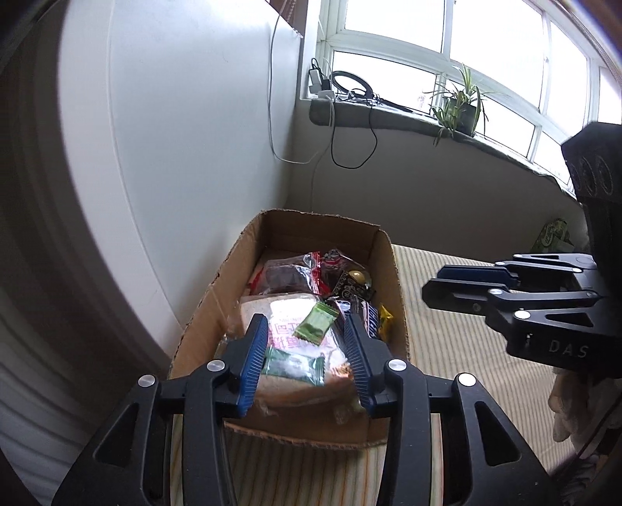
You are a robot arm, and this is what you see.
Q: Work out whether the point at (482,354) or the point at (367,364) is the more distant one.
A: The point at (482,354).
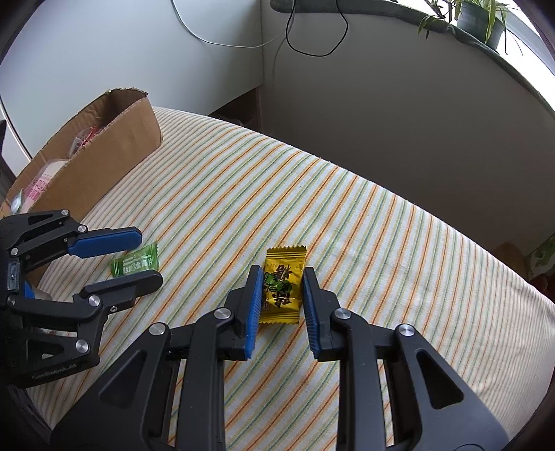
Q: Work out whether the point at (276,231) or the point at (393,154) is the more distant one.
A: The point at (393,154).
